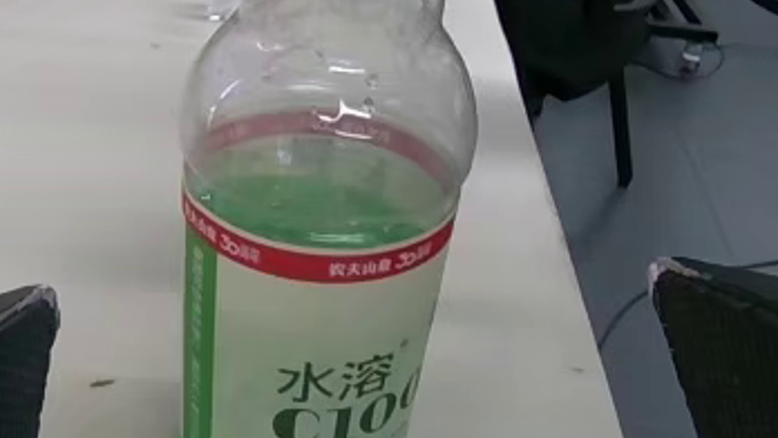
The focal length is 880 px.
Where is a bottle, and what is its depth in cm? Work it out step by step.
Position in the image: (327, 115)
Edge pixels: (182, 123), (474, 133)
Apparent span = sqrt((474 - 182)^2 + (133 - 123)^2) = 292 px
True span: about 6.0 cm
Distance = focal length * true span / apparent span = 880 * 6.0 / 292 = 18.1 cm
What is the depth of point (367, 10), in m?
0.16
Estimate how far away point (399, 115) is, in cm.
16.8
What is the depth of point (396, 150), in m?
0.17
